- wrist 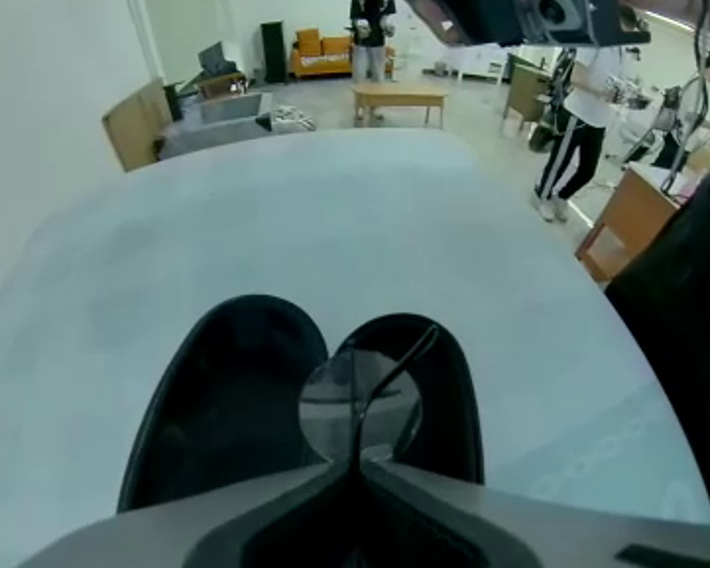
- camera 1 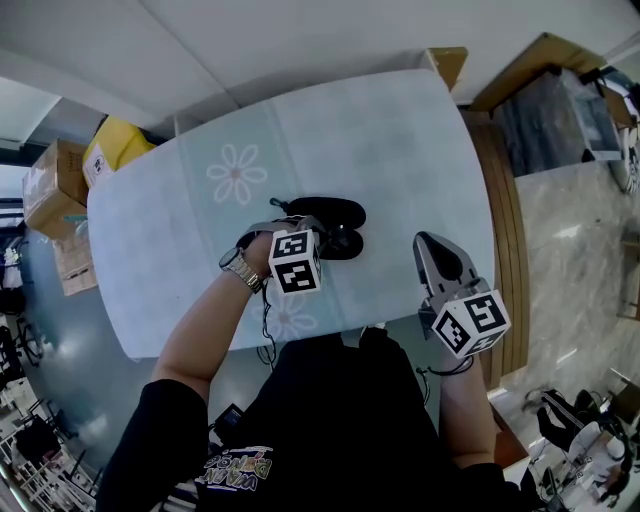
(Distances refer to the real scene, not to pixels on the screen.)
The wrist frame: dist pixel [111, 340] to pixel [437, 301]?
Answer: 230 mm
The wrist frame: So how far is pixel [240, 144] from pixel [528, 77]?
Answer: 3609 mm
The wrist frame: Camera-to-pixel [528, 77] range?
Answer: 2607 mm
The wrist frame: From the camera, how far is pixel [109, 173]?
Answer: 823 mm
